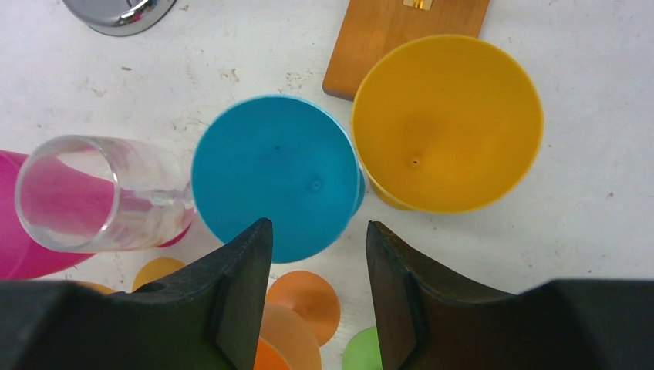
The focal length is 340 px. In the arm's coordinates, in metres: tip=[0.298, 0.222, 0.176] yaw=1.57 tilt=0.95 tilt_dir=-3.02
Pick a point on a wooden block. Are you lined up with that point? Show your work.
Wooden block: pixel (385, 23)
Going straight down, the gripper lands at: (327, 222)
Offset right in the picture ≈ 0.034 m
Offset up in the picture ≈ 0.175 m
Picture right, in the arm's axes = (cos(yaw), sin(yaw)) = (cos(1.57), sin(1.57)) = (0.001, 1.000)
Picture up, in the arm's axes = (-sin(yaw), cos(yaw)) = (-1.000, 0.001)
Move = offset right × picture right + offset up × picture up = 0.034 × (0.001, 1.000) + 0.175 × (-1.000, 0.001) = (-0.175, 0.034) m
Target = tip + move = (0.298, 0.222) + (-0.175, 0.034) = (0.123, 0.256) m
Distance to move = √((-0.175)² + 0.034²) = 0.178 m
Lined up (within 0.02 m)? 0.178 ≥ 0.02, so no
